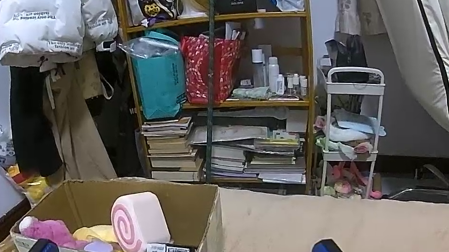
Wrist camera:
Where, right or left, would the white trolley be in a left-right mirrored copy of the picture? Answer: left
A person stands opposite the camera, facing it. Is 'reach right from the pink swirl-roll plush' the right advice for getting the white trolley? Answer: no
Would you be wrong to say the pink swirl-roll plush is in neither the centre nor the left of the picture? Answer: yes
